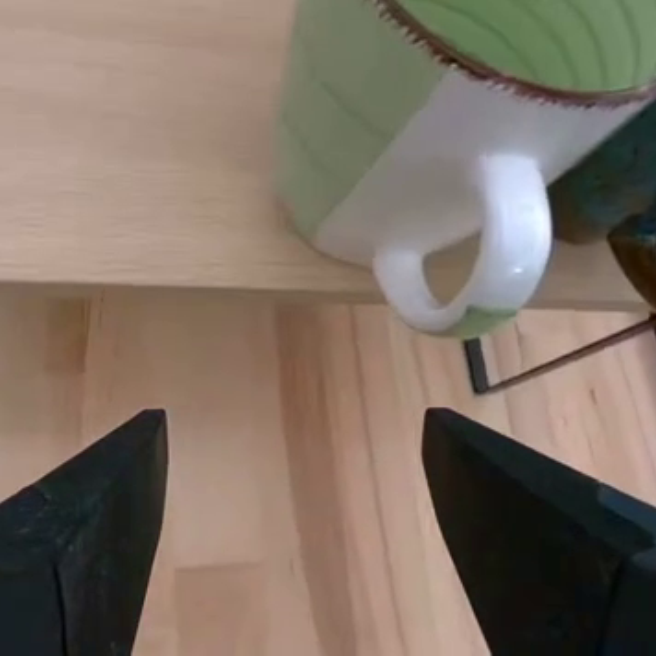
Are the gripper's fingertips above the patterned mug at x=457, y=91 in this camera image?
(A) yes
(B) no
B
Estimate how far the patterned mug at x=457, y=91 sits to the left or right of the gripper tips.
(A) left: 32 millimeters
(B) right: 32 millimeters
B
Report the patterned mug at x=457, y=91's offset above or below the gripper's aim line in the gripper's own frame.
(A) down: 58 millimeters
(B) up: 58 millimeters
B
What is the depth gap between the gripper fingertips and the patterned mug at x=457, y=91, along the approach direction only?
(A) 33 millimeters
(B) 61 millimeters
A
